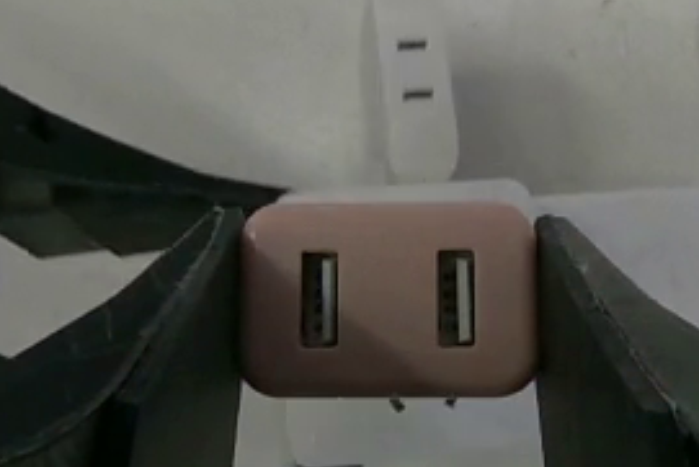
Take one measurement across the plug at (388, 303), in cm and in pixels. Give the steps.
True span ≈ 2.5 cm
Edge pixels: (388, 202), (388, 396)
Span in the image = 396 − 202 = 194 px
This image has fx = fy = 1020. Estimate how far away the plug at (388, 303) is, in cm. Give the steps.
Depth = focal length × true span ÷ span in the image = 1020 × 2.5 ÷ 194 = 13.1 cm
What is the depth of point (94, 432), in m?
0.074
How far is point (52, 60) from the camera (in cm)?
38.5
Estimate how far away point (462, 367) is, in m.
0.130
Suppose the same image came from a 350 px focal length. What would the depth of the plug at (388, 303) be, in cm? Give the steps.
Depth = focal length × true span ÷ span in the image = 350 × 2.5 ÷ 194 = 4.5 cm
